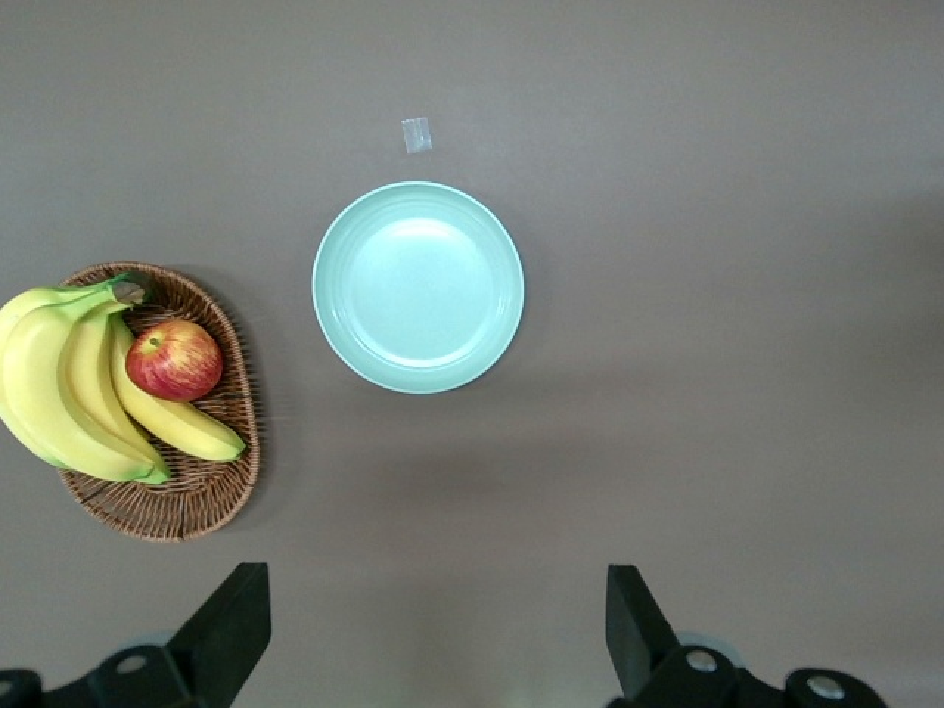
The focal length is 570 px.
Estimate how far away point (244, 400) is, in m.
0.546
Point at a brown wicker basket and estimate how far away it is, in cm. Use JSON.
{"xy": [204, 493], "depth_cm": 58.8}
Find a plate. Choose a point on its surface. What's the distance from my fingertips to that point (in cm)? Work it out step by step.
Where the fingertips would meet: at (440, 576), depth ≈ 16.4 cm
Plate: at (418, 279), depth ≈ 55.1 cm
Ahead = object depth − fingertip depth = 55.1 − 16.4 = 38.7 cm
Right of the fingertips ≈ -4.6 cm
Down from the fingertips ≈ -14.0 cm
Total distance = √(ahead² + right² + down²) = √(38.7² + (-4.6)² + (-14.0)²) = 41.4 cm
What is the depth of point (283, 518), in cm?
60.4
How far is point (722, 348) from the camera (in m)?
0.568
